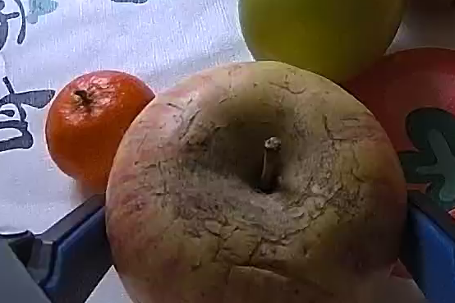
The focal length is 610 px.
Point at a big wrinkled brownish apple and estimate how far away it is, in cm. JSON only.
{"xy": [256, 191], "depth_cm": 12.2}
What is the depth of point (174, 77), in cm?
22.5
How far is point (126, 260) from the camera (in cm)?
11.7
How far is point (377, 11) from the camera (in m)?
0.191
